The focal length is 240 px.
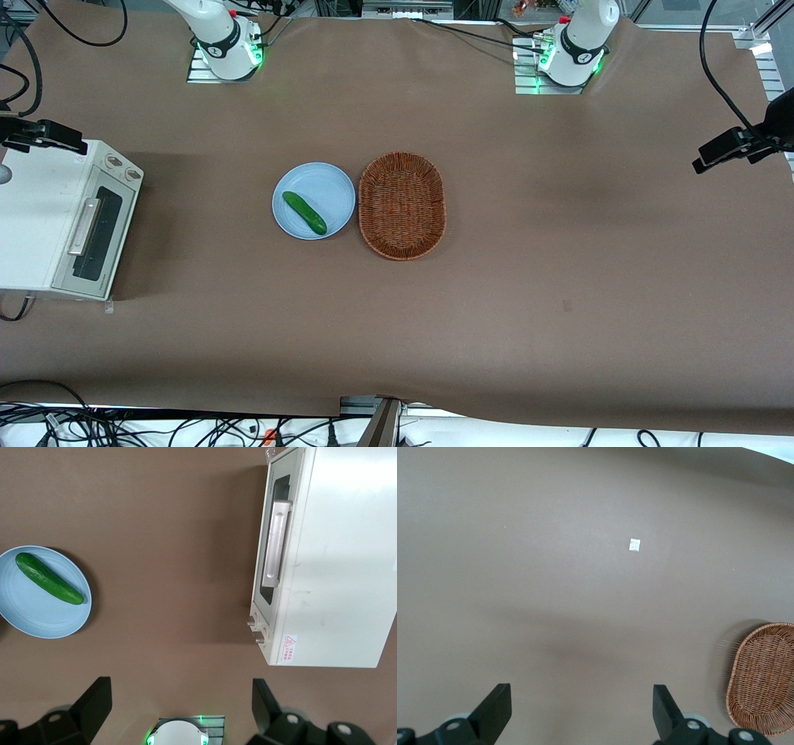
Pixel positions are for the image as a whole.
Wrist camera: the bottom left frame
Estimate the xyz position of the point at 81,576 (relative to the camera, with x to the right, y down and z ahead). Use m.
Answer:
(-0.273, -0.045, 0.542)

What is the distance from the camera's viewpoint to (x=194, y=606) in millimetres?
603

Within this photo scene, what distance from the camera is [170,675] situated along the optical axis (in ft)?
2.193

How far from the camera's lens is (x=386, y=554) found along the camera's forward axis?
36.1 cm

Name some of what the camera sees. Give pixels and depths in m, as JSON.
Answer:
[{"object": "oven door", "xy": [274, 542], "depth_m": 0.368}]

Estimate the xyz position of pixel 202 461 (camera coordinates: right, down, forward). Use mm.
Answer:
(3, -280, 494)

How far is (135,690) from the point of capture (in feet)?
2.229

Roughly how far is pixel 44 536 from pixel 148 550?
0.758ft

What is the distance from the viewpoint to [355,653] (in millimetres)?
422

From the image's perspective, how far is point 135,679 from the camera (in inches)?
26.28

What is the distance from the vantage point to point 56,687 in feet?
2.179

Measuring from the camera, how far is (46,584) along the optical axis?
52.1cm

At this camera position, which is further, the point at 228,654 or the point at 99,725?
the point at 228,654

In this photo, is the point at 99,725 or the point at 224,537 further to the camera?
the point at 224,537

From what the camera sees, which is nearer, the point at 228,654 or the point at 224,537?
the point at 224,537

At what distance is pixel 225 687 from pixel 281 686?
167 millimetres

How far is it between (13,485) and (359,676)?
99.8 centimetres

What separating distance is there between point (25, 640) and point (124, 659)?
0.254 metres
